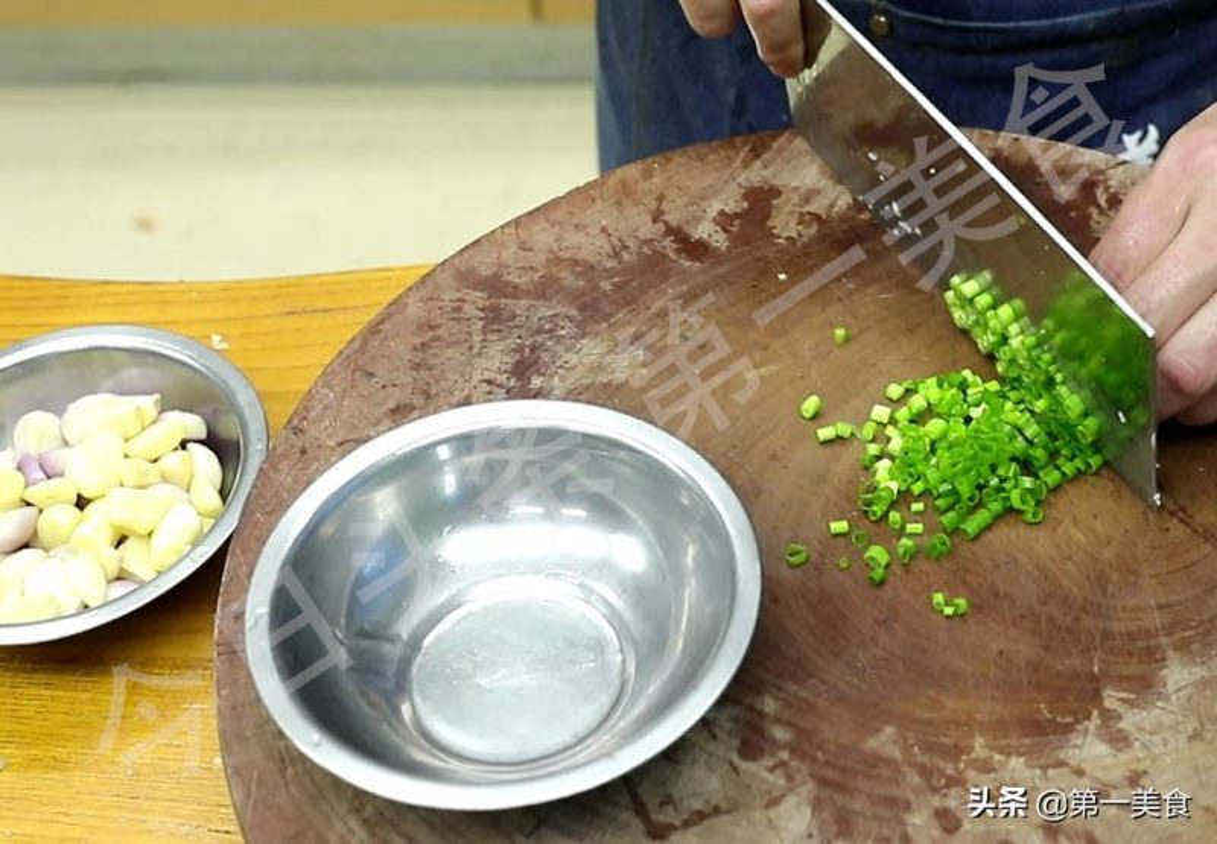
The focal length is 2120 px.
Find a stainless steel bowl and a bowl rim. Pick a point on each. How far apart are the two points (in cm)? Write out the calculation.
Stainless steel bowl: at (501, 602), depth ≈ 70.0 cm
Bowl rim: at (546, 782), depth ≈ 58.9 cm
Offset across the image ≈ 4.4 cm
Depth offset = 70.0 − 58.9 = 11.1 cm
Straight-line distance = √(offset across the image² + depth offset²) = √(4.4² + 11.1²) = 11.9 cm
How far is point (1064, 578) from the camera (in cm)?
66.9
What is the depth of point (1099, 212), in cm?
76.1
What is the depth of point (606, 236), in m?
0.78
